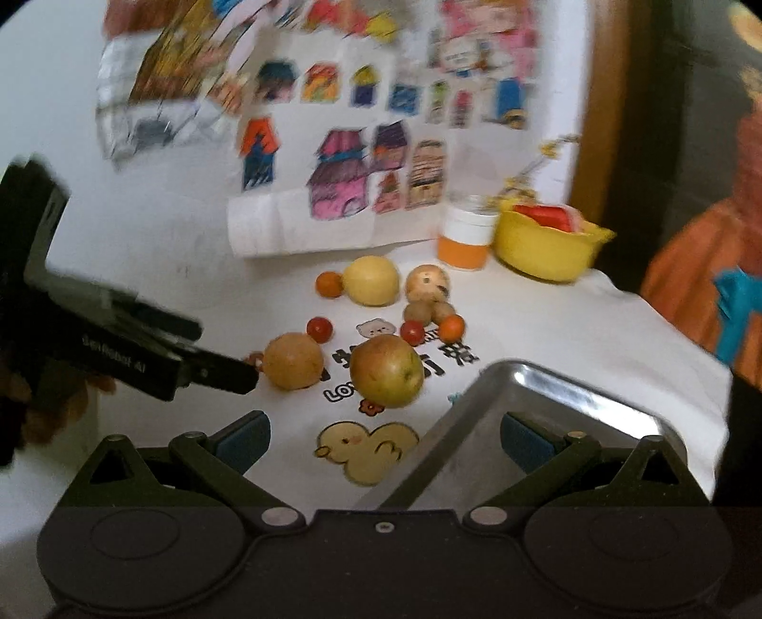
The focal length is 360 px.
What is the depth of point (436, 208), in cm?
52.1
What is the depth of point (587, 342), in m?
0.393
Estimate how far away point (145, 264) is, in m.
0.319
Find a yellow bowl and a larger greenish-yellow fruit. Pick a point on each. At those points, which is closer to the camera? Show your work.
Yellow bowl: at (551, 254), depth: about 48.6 cm
Larger greenish-yellow fruit: at (385, 366), depth: about 25.0 cm
Depths: 25.0 < 48.6
Closer: larger greenish-yellow fruit
